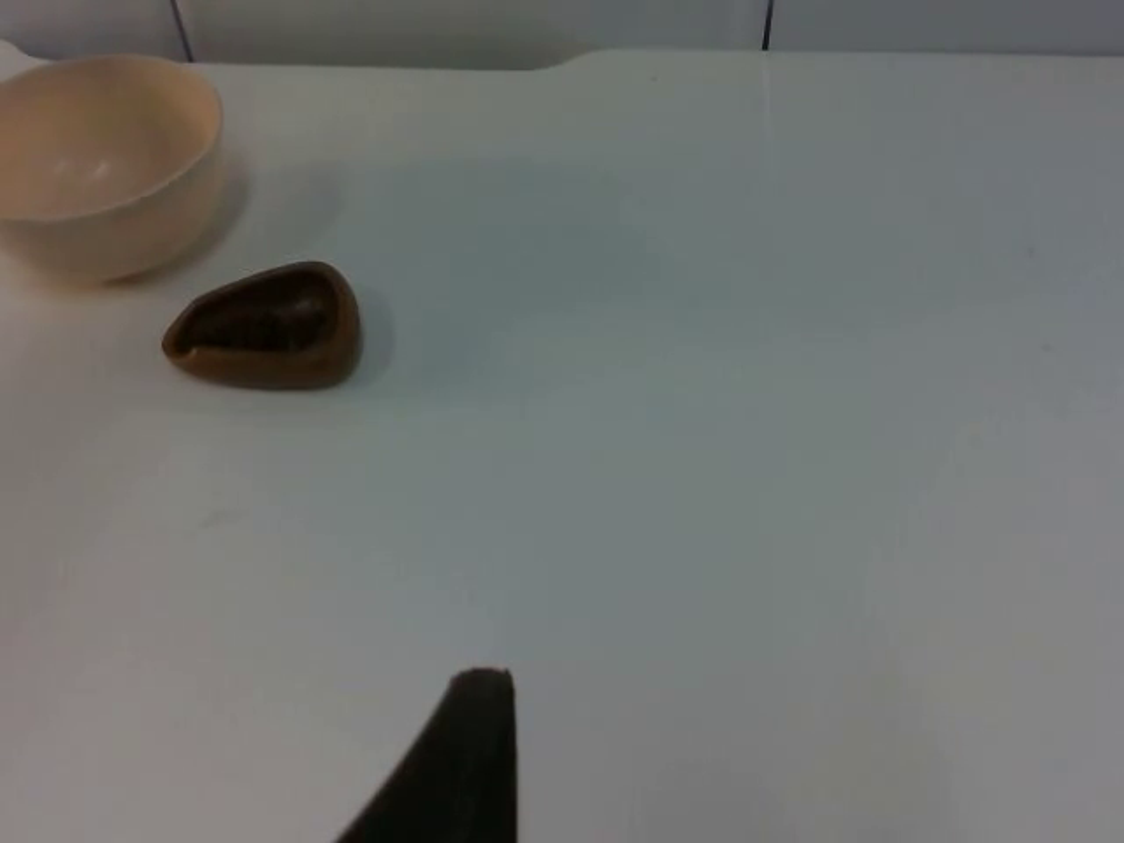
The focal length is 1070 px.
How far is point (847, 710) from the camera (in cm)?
41.5
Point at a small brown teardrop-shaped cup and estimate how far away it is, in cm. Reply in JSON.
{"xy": [278, 329], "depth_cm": 53.4}
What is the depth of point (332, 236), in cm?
61.0
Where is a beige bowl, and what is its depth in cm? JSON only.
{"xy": [111, 167], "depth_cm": 62.8}
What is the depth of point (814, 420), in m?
0.512
